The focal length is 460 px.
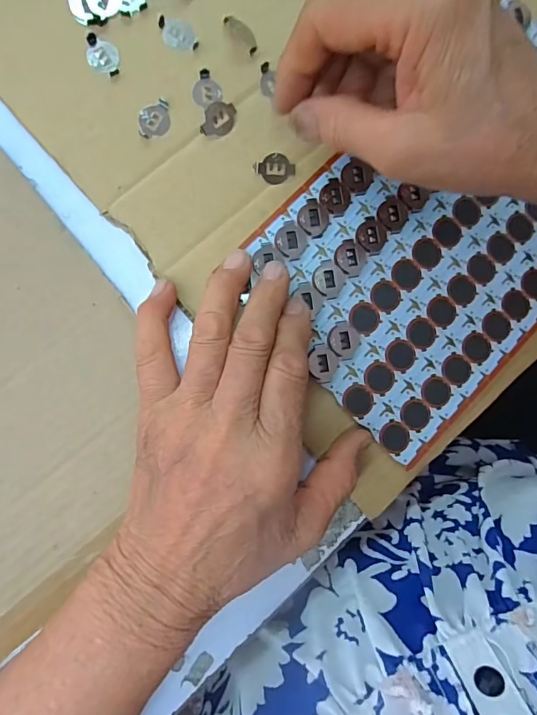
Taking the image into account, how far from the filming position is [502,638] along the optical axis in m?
0.20

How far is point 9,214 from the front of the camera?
23.8 centimetres

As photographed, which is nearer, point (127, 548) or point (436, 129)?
point (436, 129)

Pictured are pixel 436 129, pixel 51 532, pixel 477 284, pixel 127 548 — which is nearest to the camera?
pixel 436 129

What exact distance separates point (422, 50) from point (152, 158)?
14.4 cm

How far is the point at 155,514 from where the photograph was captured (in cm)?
20.3

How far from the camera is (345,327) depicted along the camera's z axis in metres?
0.26

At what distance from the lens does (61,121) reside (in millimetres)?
242

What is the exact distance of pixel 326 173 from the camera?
0.844 feet

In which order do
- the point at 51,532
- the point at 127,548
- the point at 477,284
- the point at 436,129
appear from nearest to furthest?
the point at 436,129 → the point at 127,548 → the point at 51,532 → the point at 477,284

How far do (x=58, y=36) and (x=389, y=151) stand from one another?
18.9 cm

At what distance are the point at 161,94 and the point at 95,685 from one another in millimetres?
286

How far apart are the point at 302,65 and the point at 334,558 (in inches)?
10.24

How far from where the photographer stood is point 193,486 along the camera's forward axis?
7.66 inches

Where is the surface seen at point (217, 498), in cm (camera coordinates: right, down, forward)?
(-2.1, 5.9, 19.3)

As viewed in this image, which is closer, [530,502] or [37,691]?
[37,691]

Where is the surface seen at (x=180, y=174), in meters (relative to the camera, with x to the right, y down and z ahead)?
(-0.048, -0.100, 0.249)

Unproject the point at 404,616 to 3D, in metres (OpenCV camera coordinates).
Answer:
(0.069, 0.131, 0.231)

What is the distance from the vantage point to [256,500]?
0.19 metres

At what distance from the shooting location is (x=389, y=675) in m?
0.21

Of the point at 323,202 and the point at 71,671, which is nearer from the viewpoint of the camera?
the point at 71,671

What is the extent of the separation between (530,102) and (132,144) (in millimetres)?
189

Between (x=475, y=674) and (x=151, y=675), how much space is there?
138 mm
